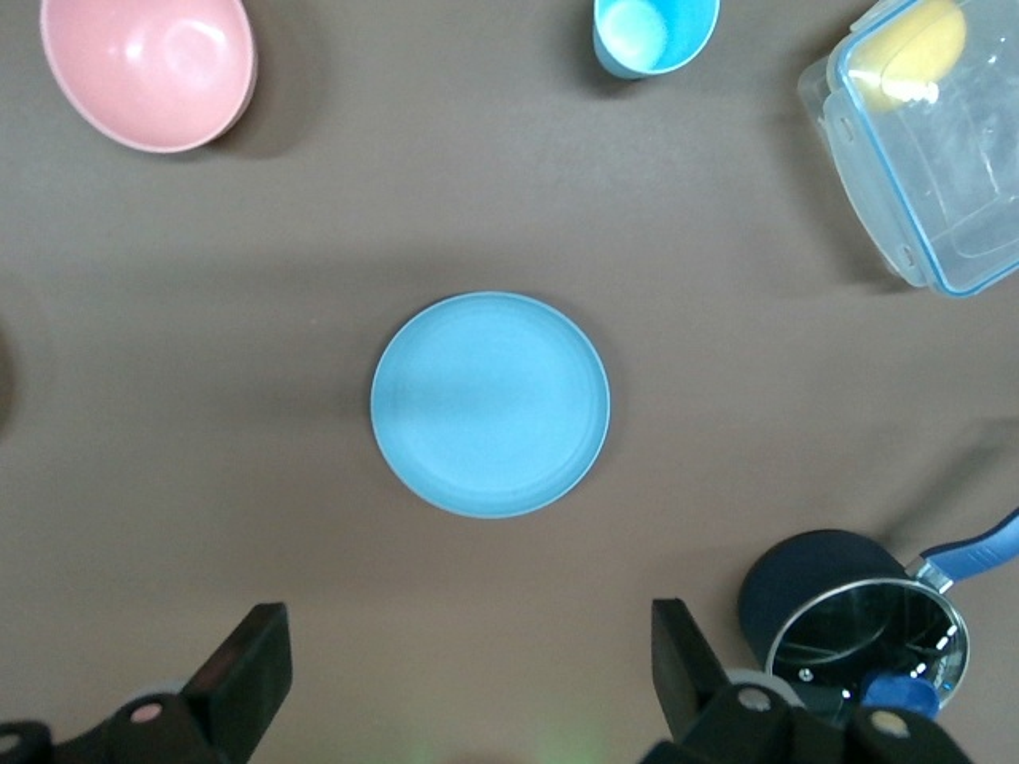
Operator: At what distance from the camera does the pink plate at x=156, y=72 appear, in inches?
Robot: approx. 17.6 inches
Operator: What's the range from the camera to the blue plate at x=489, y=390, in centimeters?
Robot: approx. 53.1 centimeters
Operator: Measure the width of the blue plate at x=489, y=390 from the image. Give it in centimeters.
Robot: approx. 20.1 centimeters
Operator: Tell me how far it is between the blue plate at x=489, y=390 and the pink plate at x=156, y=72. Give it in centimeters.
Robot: approx. 34.6 centimeters
